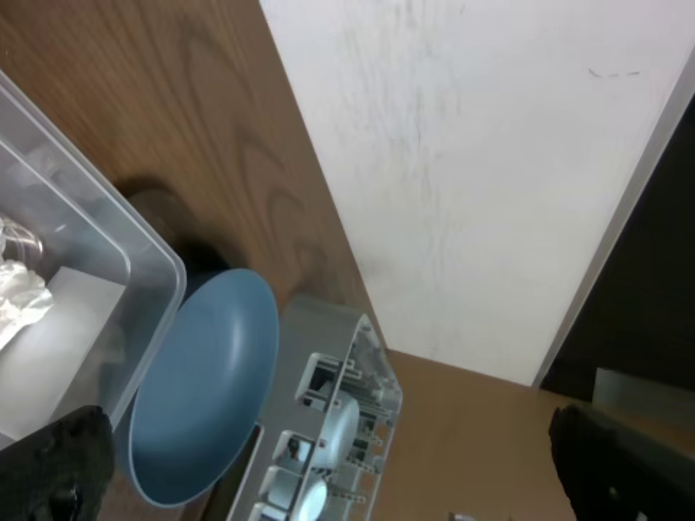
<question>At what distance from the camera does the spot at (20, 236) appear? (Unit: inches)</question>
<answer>9.5 inches</answer>
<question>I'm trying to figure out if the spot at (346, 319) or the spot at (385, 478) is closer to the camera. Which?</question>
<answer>The spot at (346, 319)</answer>
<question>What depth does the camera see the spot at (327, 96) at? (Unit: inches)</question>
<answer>20.1 inches</answer>
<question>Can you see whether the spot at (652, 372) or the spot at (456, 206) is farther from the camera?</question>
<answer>The spot at (652, 372)</answer>
